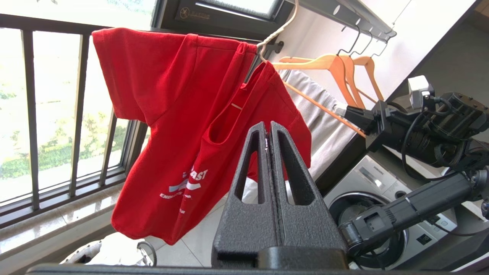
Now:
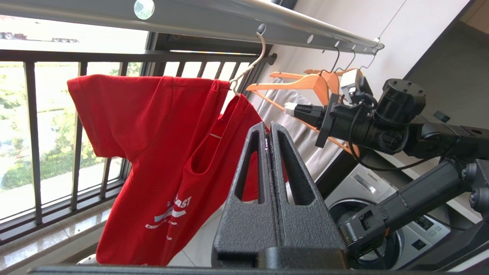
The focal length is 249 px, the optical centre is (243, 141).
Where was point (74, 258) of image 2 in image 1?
[72, 245]
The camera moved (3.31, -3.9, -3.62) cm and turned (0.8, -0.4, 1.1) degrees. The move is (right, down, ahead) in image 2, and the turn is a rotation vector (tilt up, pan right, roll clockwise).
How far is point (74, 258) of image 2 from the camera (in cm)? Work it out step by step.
Same point in image 1: (72, 245)
Lens distortion: small
Without the rotation = (72, 245) rotated by (-0.8, 0.4, -1.1) degrees = (76, 252)
Shift in y = 252 - 258 = -6 px, too small to triangulate
Depth by eye ~ 112.6 cm
